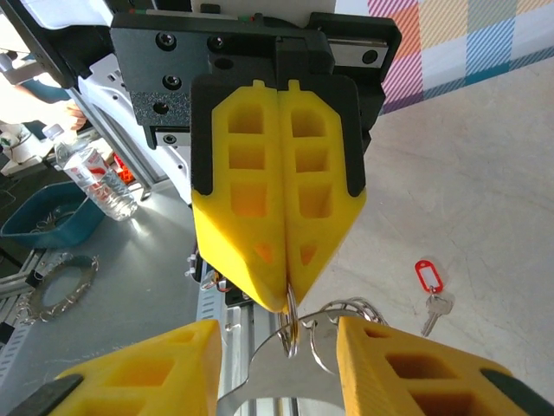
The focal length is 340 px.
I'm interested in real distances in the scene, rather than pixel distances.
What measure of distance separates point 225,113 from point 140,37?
0.040 m

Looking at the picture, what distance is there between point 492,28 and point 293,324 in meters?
0.788

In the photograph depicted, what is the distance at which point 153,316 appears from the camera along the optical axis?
518 mm

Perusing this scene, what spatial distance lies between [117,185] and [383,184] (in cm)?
52.5

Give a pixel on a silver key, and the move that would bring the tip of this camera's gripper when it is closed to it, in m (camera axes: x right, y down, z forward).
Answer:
(435, 306), offset (0.184, 0.075, 0.292)

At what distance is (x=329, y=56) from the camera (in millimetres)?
109

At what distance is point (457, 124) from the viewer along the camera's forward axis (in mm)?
590

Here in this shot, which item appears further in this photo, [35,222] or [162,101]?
[35,222]

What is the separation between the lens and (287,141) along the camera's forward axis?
0.321 ft

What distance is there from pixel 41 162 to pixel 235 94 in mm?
1310

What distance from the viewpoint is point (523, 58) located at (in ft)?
2.262

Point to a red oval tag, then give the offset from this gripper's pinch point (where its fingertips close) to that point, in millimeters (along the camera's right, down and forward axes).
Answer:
(428, 276), offset (188, 46, 319)

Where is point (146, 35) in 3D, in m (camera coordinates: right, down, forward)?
(-0.039, -0.054, 0.105)

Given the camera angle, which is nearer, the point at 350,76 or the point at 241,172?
the point at 241,172

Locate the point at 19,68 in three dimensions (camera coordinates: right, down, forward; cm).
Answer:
(-57.9, -32.2, 77.0)

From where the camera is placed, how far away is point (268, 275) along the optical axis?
9.0cm

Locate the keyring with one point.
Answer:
(275, 388)

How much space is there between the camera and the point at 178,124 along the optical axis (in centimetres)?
14.0

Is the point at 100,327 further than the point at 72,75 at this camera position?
Yes

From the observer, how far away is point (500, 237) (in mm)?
416
